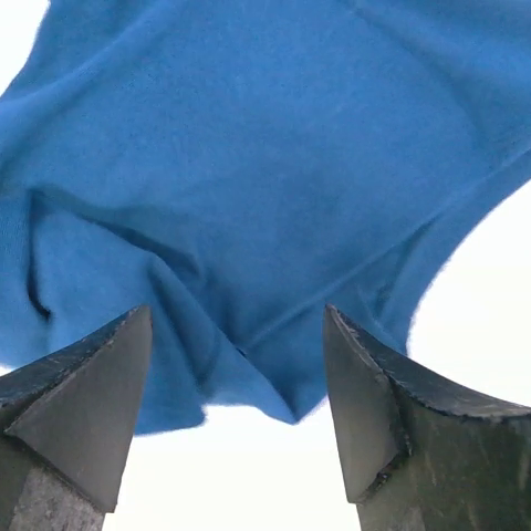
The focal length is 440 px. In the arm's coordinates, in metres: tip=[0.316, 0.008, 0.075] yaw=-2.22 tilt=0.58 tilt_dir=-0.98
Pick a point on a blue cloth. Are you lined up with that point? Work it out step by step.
Blue cloth: pixel (235, 166)
Going straight down, the gripper lands at: (214, 265)
Error right in the picture ≈ 0.010 m
Error up in the picture ≈ 0.044 m
Picture right, in the arm's axes = (cos(yaw), sin(yaw)) = (cos(-2.22), sin(-2.22)) = (-0.605, -0.797)
Picture up, in the arm's axes = (-sin(yaw), cos(yaw)) = (0.797, -0.605)
Move = error right × picture right + error up × picture up = 0.010 × (-0.605, -0.797) + 0.044 × (0.797, -0.605) = (0.029, -0.035) m
Goal = tip + move = (0.316, 0.008) + (0.029, -0.035) = (0.345, -0.027) m
Distance to move = √(0.029² + (-0.035)²) = 0.045 m
Lined up (within 0.02 m)? 0.045 ≥ 0.02, so no
